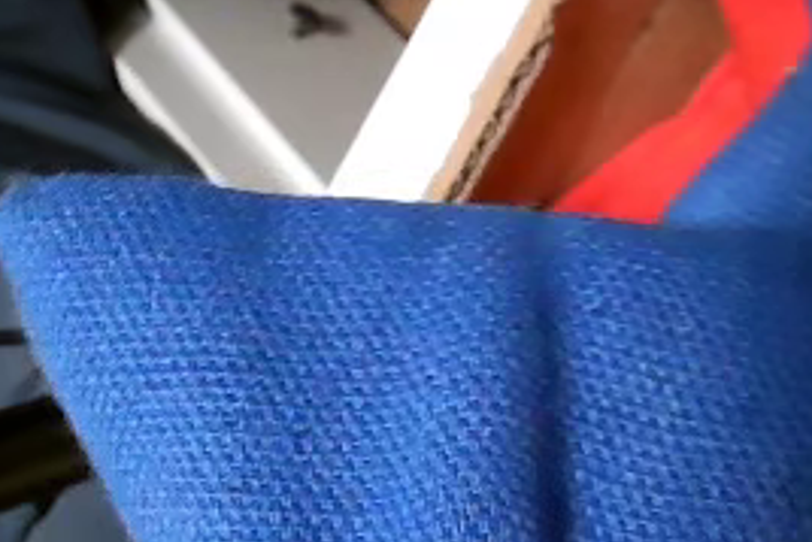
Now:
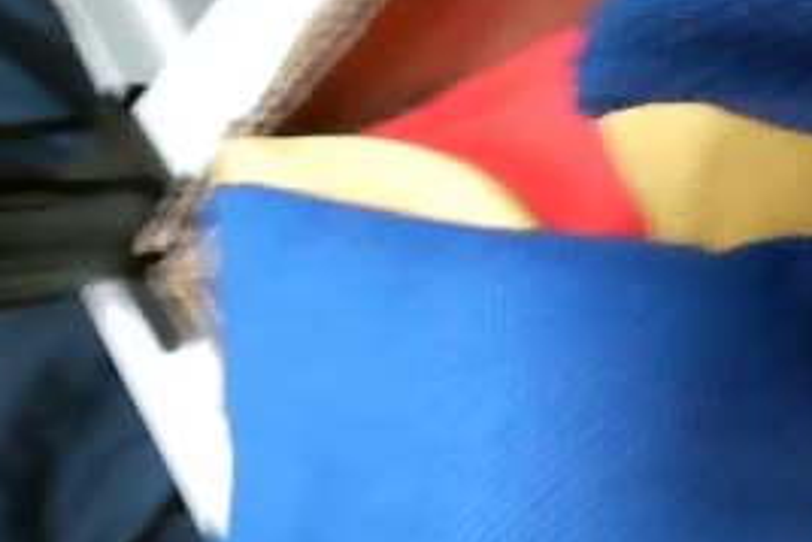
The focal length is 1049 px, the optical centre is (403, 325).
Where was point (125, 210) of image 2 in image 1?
hidden
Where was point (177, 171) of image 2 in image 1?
hidden
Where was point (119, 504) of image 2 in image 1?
out of view
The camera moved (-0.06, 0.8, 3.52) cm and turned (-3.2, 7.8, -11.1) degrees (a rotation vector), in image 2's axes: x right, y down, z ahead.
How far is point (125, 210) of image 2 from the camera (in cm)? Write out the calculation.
Same point in image 1: hidden, so can't triangulate
Estimated depth ≈ 25.7 cm
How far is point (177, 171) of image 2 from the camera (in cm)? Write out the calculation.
Same point in image 1: hidden, so can't triangulate
Estimated depth ≈ 26.0 cm
